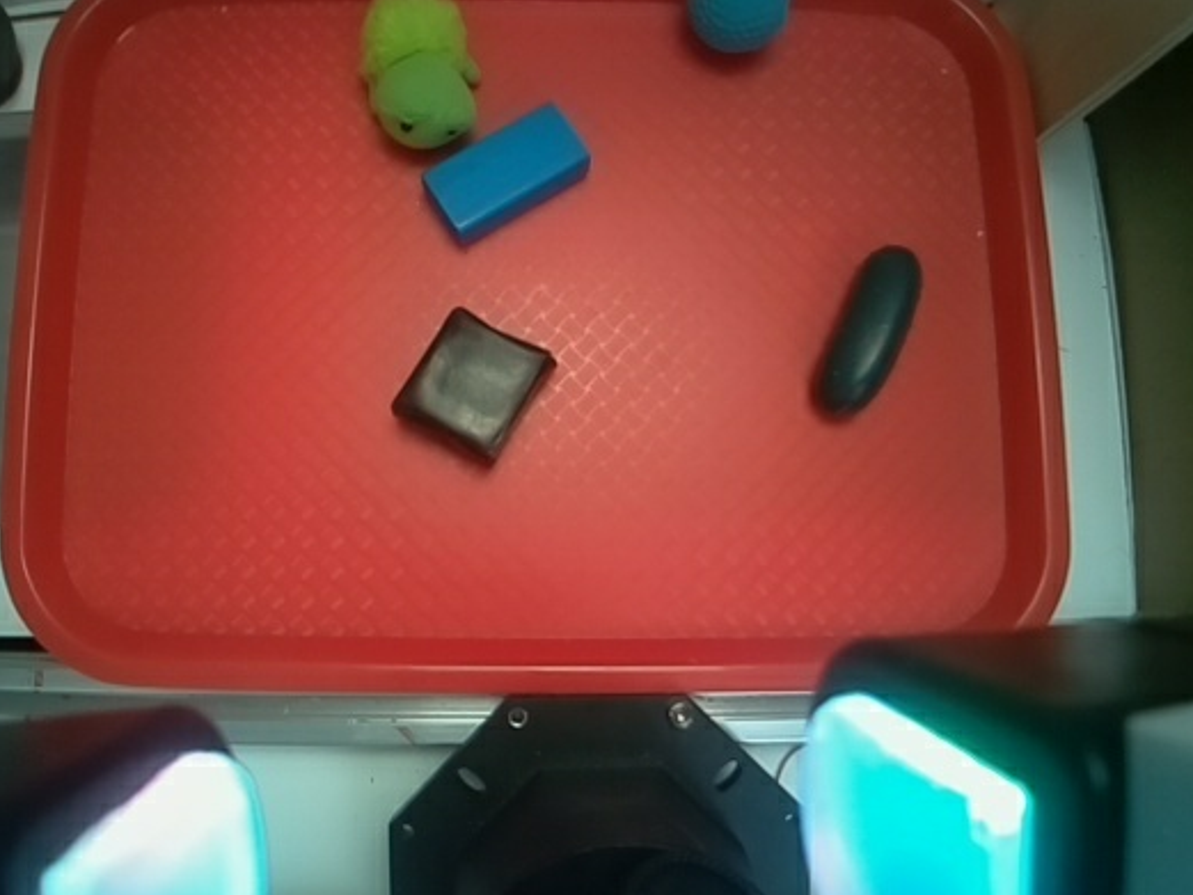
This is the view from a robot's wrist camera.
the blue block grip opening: 3.2 centimetres
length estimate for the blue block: 6.2 centimetres
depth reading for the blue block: 28.5 centimetres
